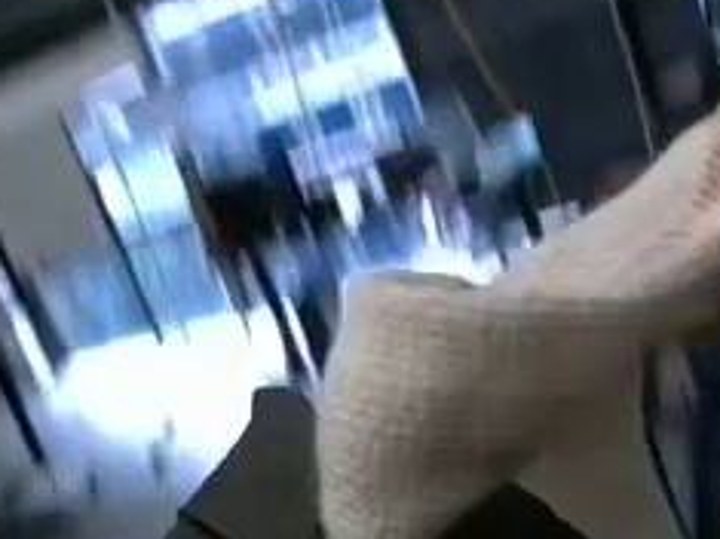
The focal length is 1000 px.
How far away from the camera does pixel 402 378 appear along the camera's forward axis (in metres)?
0.091

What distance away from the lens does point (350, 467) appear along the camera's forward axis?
0.092 m

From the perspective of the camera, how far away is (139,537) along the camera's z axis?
12.542ft

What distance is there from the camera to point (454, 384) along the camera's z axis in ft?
0.301

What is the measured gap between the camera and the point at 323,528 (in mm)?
74

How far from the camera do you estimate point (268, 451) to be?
3.39 inches

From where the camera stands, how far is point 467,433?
91 mm

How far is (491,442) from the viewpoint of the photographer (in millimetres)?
93

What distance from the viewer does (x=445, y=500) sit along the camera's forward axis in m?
0.076
